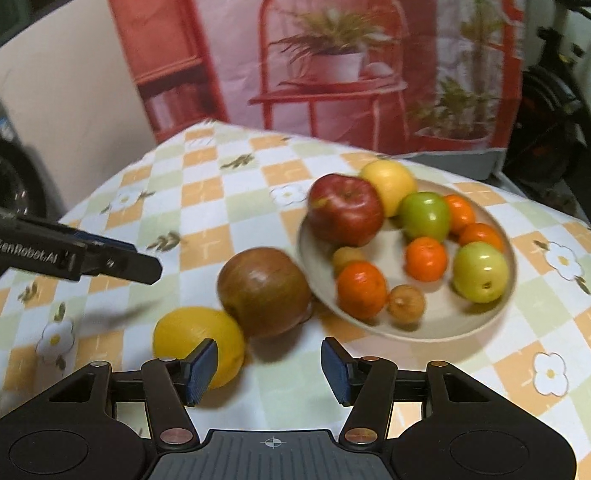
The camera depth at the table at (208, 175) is 16.3 inches.
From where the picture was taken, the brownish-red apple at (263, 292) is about 7.4 inches away.
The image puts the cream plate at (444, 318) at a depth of 8.4 inches.
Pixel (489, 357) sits 7.3 inches from the camera.
